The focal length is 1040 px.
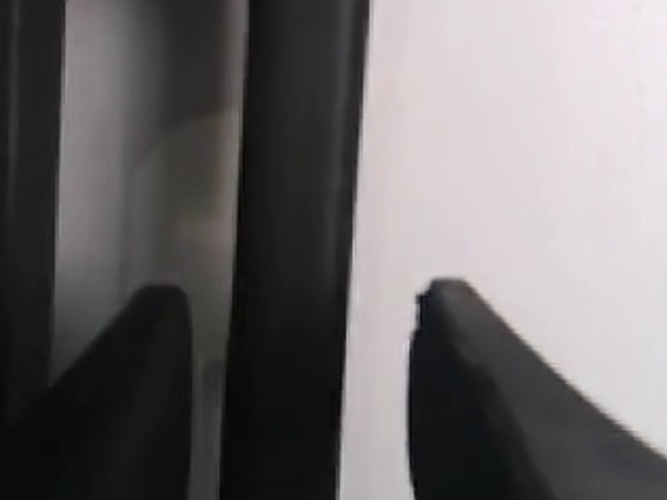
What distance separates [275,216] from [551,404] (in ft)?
0.114

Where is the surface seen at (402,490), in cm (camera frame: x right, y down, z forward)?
(1.0, 3.6, 16.3)

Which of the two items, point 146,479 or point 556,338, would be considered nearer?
point 146,479

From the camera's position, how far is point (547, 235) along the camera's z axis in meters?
0.156

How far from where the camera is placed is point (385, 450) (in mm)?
162

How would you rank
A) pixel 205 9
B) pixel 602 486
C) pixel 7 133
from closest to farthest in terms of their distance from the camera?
pixel 602 486
pixel 7 133
pixel 205 9

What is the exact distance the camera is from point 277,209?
0.360 feet

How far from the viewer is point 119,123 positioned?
0.491ft

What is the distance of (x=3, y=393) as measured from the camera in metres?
0.109

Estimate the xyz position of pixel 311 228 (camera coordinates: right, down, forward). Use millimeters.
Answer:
(-2, -2, 110)

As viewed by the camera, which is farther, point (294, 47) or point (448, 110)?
point (448, 110)

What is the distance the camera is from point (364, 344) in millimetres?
158

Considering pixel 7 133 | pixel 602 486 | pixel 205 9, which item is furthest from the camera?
pixel 205 9

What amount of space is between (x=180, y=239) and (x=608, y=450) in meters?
0.083

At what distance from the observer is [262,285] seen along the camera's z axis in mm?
112

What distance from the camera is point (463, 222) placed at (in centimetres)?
15.4

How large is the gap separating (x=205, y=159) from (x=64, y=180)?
0.021m

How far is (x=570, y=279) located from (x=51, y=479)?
99 mm

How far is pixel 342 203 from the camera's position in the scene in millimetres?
112

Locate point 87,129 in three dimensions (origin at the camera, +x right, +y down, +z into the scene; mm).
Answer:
(-36, -17, 150)

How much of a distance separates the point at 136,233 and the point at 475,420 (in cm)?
7.6

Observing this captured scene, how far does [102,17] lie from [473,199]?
6.0 centimetres

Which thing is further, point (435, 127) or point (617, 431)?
point (435, 127)
